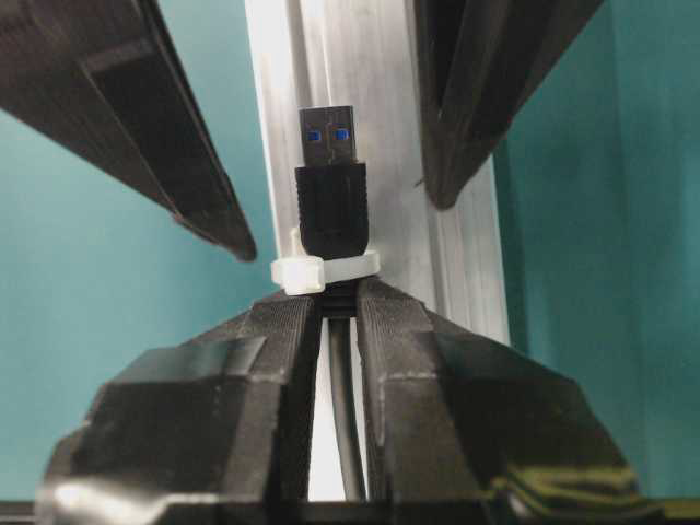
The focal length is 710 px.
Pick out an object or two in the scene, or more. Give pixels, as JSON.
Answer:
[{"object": "ring", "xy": [324, 269]}, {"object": "USB cable", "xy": [346, 426]}]

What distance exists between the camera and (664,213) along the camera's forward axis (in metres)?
0.21

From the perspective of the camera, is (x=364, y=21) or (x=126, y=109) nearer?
(x=126, y=109)

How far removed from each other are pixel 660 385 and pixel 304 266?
0.13 meters

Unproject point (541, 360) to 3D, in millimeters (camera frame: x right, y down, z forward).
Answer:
(60, 27, 217)

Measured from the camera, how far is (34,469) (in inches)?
8.91

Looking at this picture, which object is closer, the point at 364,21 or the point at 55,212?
the point at 364,21

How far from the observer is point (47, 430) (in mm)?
225

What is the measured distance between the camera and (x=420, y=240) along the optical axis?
0.20 m

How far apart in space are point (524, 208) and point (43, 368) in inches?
6.15

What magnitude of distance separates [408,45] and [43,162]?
0.12 m

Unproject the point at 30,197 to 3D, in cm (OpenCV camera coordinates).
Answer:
(-9.6, -2.3, 21.7)

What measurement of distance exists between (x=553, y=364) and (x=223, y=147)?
0.12 metres

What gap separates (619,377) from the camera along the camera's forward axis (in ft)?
0.71

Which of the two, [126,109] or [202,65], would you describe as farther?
[202,65]

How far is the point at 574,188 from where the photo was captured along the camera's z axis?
21.0 centimetres

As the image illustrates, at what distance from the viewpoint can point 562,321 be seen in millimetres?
215

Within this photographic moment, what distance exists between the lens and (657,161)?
0.21m
